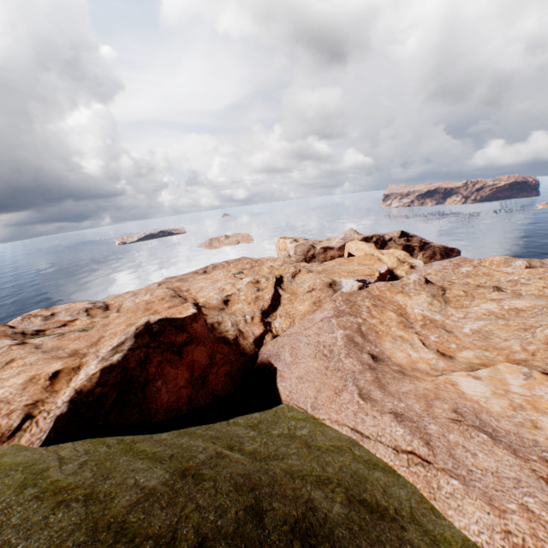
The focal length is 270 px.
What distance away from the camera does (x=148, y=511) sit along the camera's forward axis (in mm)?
8297

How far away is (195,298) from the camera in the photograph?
43.3 metres

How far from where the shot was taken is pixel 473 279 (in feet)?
135

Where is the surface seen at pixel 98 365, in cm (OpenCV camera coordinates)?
(-1003, 522, 1569)

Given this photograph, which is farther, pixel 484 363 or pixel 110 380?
pixel 484 363

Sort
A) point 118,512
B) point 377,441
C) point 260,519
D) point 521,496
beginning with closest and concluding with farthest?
point 118,512 < point 260,519 < point 521,496 < point 377,441

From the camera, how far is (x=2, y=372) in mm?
17000

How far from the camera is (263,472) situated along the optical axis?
12.4 meters

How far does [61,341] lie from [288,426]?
66.7ft

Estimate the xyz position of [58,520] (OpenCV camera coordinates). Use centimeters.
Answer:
(-567, 648, 721)

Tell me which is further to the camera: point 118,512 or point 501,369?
point 501,369

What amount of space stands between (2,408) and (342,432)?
18716 millimetres

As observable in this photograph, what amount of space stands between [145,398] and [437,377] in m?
20.8

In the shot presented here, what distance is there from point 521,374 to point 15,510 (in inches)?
1068

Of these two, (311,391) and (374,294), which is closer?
(311,391)

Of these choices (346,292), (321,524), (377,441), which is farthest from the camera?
(346,292)

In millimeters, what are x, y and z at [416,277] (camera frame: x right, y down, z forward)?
(19252, 520, 37000)

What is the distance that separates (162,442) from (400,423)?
44.3 feet

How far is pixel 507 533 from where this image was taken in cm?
1110

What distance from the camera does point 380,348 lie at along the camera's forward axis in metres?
25.4

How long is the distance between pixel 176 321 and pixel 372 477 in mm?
16888

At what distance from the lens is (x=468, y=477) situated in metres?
13.2

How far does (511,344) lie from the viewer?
23781 mm
